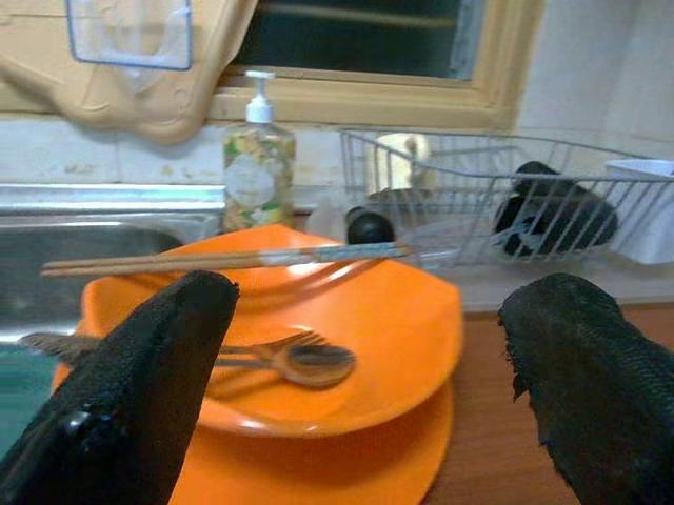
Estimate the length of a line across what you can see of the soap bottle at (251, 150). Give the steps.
Actual size ≈ 8.0 cm
Opposite edges: (223, 150), (294, 150)
Apparent size = 294 - 223 = 71 px
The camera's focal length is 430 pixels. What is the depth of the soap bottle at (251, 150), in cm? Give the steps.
Depth = focal length × actual size / apparent size = 430 × 8.0 / 71 = 48.5 cm
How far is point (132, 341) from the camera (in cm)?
7.0
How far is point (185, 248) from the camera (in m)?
0.293
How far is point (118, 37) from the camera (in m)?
0.482
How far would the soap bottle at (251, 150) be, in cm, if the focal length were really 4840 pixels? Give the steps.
Depth = focal length × actual size / apparent size = 4840 × 8.0 / 71 = 545.4 cm
